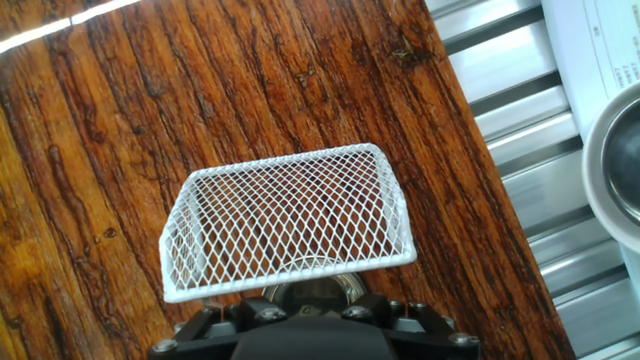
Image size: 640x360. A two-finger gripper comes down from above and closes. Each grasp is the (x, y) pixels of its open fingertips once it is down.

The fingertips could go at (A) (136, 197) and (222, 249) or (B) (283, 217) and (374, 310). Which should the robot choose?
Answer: B

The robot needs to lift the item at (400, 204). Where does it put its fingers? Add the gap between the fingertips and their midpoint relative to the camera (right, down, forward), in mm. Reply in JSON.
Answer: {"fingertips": [[314, 132], [338, 281]], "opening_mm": 79, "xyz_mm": [2, 16, 237]}

